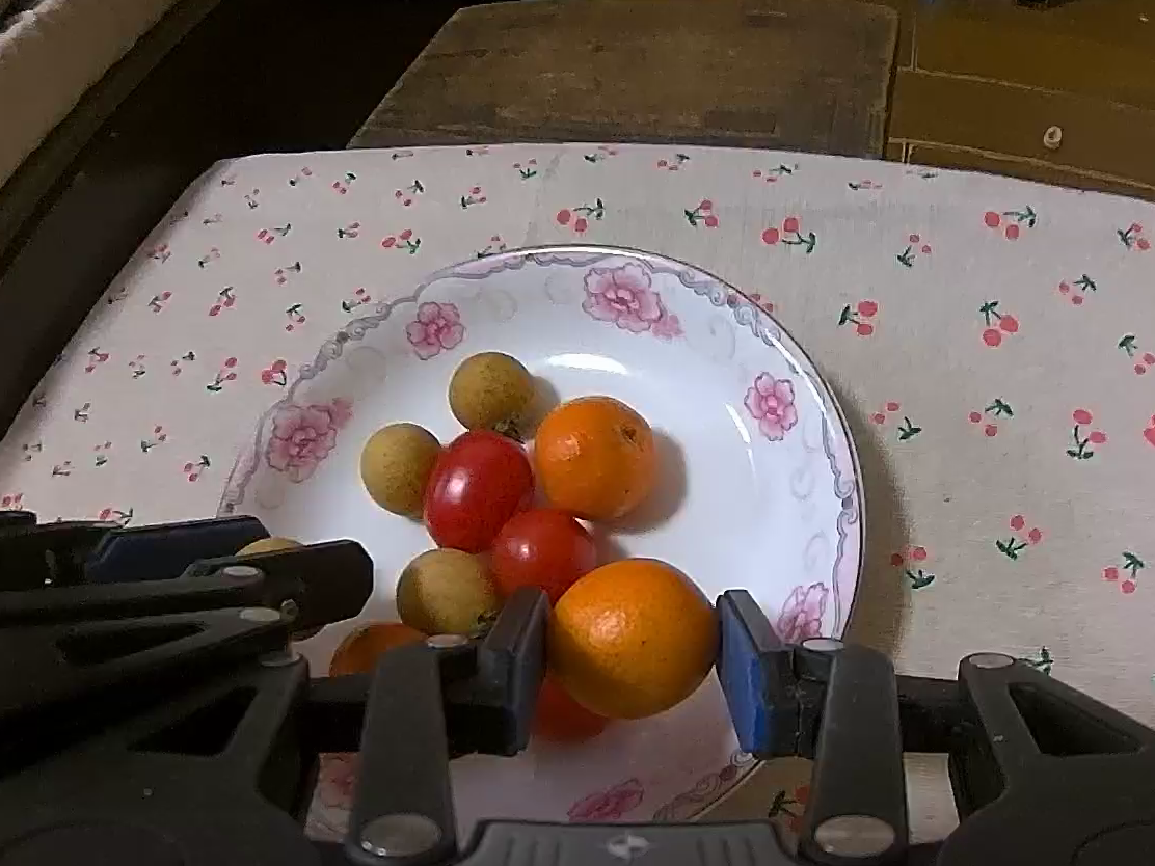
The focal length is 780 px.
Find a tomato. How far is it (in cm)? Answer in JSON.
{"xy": [483, 476], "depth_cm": 21.5}
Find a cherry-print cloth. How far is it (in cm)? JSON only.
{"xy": [1129, 424], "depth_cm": 20.8}
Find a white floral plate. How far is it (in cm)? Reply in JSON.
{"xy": [754, 504], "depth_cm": 21.3}
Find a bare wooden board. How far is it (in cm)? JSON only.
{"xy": [788, 73], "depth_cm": 34.9}
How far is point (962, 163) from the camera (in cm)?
65.4
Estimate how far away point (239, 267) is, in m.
0.339
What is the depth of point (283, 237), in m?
0.344
